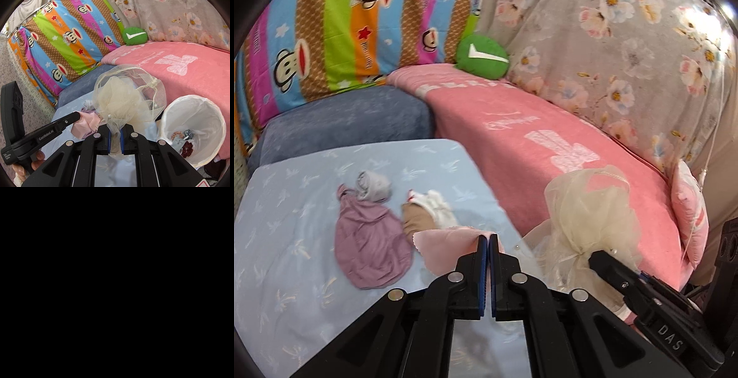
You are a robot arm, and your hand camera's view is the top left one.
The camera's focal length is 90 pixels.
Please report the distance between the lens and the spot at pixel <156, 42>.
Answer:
82 cm
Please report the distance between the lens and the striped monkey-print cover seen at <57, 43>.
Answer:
69 cm
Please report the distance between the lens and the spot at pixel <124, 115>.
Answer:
9 cm
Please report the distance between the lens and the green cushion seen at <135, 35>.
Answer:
97 cm
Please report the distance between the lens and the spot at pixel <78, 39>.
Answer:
80 cm
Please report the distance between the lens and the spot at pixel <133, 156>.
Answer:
21 cm
